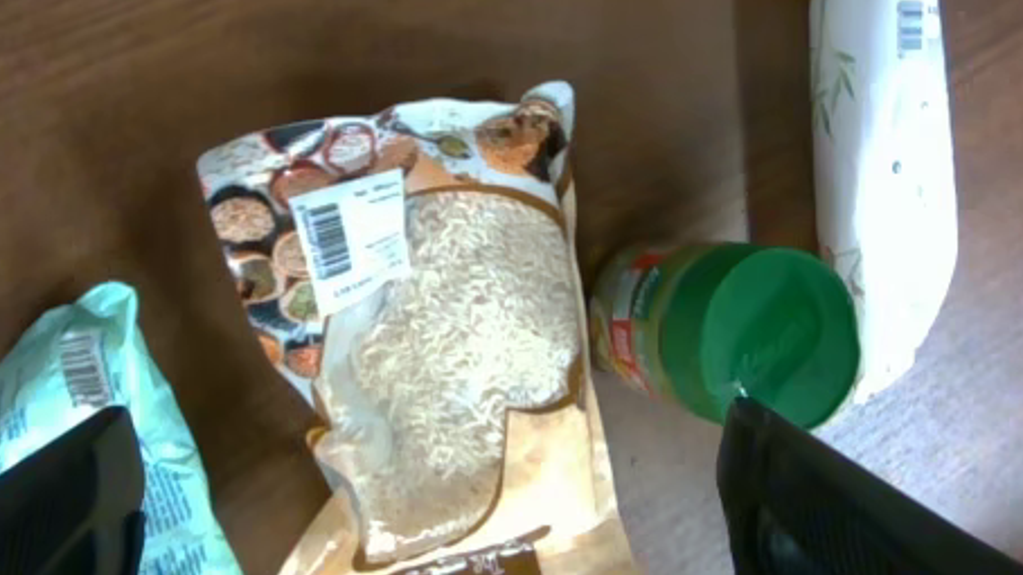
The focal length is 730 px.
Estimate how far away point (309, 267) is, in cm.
23.7
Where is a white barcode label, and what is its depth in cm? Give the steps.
Location: (350, 215)
Opposite edges: (343, 182), (373, 291)
Apparent size = √((373 − 343)² + (291 − 182)²) = 113 px
True size ≈ 3.9 cm
Depth = focal length × true size / apparent size = 730 × 3.9 / 113 = 25.2 cm
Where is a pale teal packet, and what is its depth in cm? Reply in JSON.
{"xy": [79, 366], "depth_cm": 23.1}
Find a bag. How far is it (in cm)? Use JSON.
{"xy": [395, 213], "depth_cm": 26.7}
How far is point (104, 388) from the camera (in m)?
0.232
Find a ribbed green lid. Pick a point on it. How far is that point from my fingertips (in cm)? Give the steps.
Where the fingertips would meet: at (428, 443), depth ≈ 9.5 cm
Ribbed green lid: at (760, 321), depth ≈ 24.6 cm
Forward = object depth − fingertip depth = 24.6 − 9.5 = 15.1 cm
Right of the fingertips ≈ 11.0 cm
Down from the fingertips ≈ 1.3 cm
Distance = √(forward² + right² + down²) = √(15.1² + 11.0² + 1.3²) = 18.7 cm
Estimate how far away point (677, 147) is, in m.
0.335
